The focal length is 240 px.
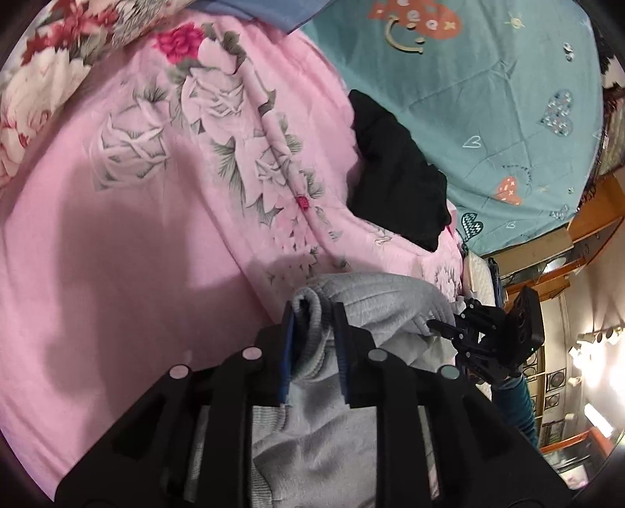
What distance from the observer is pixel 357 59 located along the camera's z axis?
1.020 ft

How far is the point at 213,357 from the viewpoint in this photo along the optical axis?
0.414 ft

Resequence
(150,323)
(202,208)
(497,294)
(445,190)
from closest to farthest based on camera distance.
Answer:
(150,323), (202,208), (445,190), (497,294)

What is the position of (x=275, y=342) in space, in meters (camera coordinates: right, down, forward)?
(-0.014, 0.037, 0.088)

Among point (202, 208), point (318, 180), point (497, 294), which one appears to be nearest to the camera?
point (202, 208)

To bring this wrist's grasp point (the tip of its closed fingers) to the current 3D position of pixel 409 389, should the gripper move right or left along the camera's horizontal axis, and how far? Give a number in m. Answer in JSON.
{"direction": "right", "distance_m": 0.030}

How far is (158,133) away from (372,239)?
0.25m

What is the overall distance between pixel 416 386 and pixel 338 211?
198mm

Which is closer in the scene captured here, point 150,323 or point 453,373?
point 453,373

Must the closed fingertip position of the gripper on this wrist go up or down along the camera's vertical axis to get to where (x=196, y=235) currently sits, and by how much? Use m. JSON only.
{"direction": "up", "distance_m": 0.043}

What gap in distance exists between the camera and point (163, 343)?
0.347 ft

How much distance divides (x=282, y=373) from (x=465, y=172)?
0.61 meters

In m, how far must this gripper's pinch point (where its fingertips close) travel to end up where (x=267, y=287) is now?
0.05

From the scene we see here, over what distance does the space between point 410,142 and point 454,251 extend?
0.49 m

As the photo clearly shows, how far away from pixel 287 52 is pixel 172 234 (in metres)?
0.26

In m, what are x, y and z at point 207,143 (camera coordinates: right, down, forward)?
(-0.075, -0.075, 0.149)

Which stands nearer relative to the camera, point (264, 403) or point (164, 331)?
point (264, 403)

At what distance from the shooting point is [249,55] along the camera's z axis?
0.600 ft

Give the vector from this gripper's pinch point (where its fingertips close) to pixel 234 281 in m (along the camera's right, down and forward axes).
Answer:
(-0.051, -0.013, 0.019)

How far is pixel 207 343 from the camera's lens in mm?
126

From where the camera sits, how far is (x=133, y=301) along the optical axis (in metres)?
0.10

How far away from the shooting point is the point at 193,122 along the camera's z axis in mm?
141

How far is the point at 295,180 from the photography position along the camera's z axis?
20.1 centimetres

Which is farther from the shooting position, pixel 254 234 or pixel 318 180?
pixel 318 180

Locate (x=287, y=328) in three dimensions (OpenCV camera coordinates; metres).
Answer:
(-0.010, 0.034, 0.099)

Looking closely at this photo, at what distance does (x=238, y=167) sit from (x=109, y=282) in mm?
121

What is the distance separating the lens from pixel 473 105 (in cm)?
32.7
